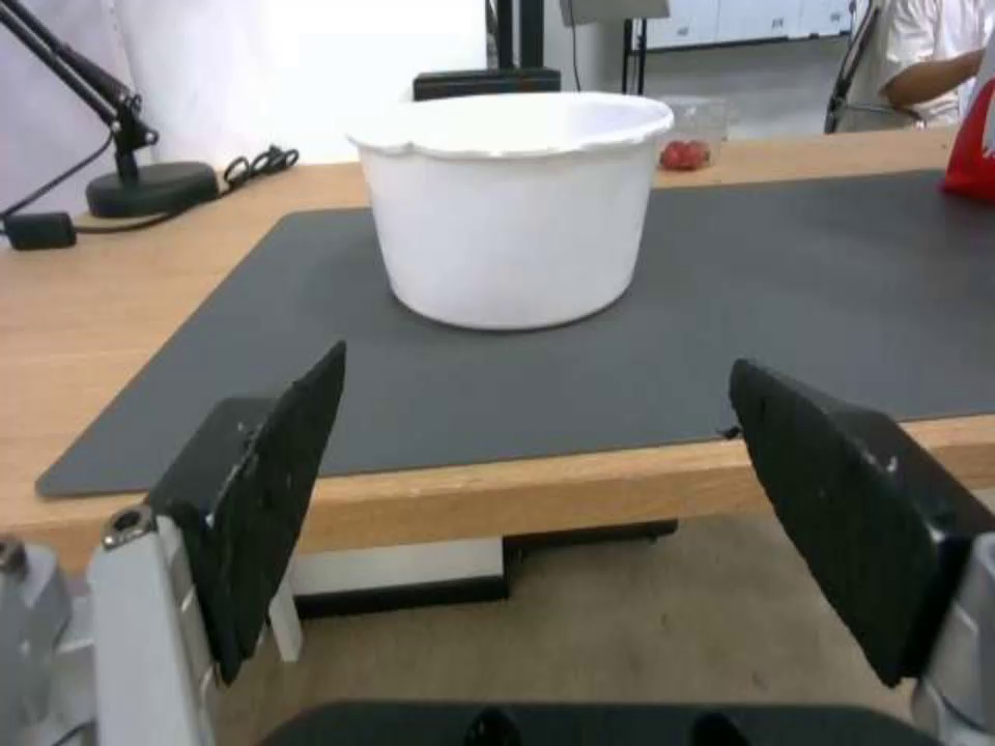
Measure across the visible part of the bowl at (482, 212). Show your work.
Physical size ≈ 18.2 cm
Endpoints: (374, 218), (647, 205)
Size in pixels = √((647 − 374)² + (218 − 205)²) = 273 px
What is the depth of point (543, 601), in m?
1.164
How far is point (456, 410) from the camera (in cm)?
26.8
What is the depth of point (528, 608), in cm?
115.2
